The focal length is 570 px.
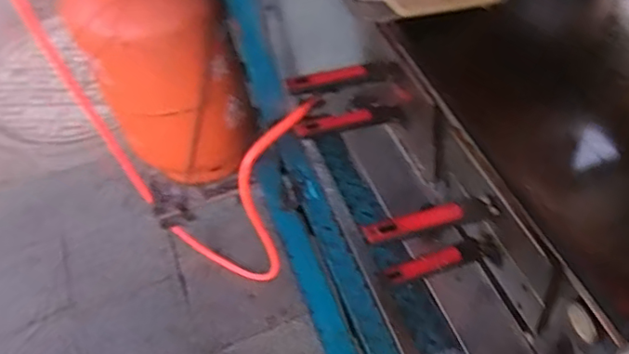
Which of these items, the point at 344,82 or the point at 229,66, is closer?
the point at 344,82

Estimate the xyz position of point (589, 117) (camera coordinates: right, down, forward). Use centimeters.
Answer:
(41.8, -9.2, 80.9)

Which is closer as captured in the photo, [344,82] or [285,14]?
[344,82]

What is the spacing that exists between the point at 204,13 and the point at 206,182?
1.505ft

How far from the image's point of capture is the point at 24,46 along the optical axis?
2.595 metres

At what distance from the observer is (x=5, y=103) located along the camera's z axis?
240.6cm

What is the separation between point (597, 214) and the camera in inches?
28.03

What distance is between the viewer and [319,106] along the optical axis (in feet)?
4.356

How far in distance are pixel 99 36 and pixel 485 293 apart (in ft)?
2.910

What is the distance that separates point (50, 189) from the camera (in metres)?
2.112

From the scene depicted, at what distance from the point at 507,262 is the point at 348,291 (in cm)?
34.2

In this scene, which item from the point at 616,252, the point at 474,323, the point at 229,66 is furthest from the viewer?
the point at 229,66

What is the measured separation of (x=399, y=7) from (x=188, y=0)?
46.2 cm

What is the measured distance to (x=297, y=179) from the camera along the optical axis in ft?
4.144

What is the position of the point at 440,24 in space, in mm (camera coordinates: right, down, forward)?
(220, -259, 971)

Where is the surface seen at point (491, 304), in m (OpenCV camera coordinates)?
(0.308, 0.222, 0.937)

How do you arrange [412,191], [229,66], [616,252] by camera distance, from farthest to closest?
[229,66], [412,191], [616,252]

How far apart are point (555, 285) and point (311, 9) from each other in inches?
29.06

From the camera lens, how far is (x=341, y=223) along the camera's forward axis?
1143 millimetres

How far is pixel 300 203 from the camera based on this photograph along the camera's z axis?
121.4 cm

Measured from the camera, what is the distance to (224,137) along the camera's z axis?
4.886 feet

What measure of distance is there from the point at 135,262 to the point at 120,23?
32.54 inches
